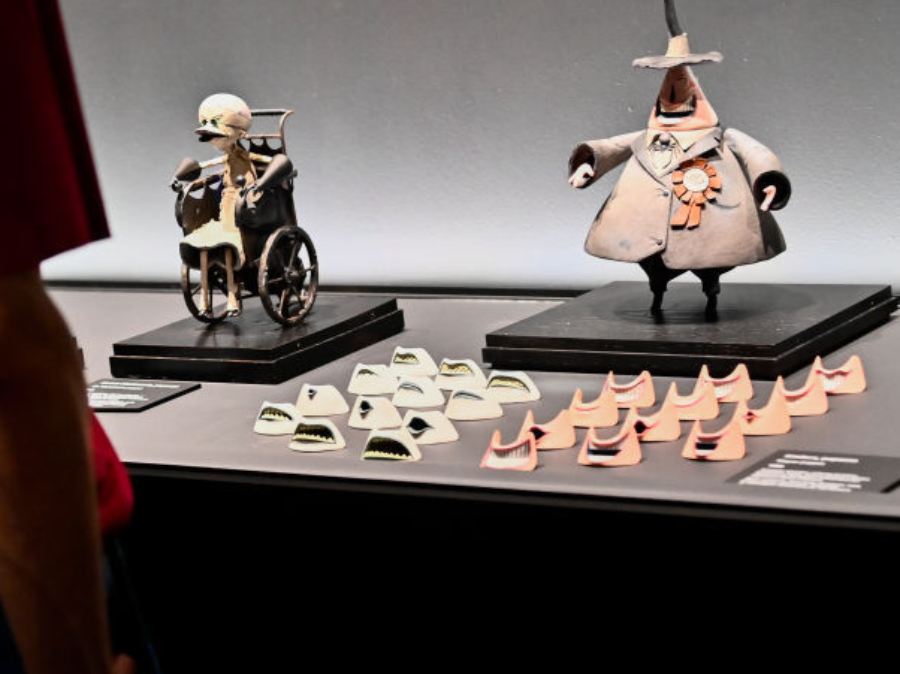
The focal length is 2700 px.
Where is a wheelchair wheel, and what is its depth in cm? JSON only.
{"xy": [289, 275], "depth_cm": 250.5}
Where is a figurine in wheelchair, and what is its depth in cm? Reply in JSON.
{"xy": [241, 218], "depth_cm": 249.6}
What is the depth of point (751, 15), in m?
2.580
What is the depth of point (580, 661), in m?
1.995
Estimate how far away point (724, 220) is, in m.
2.318
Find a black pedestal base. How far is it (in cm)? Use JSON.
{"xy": [689, 334], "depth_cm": 230.2}
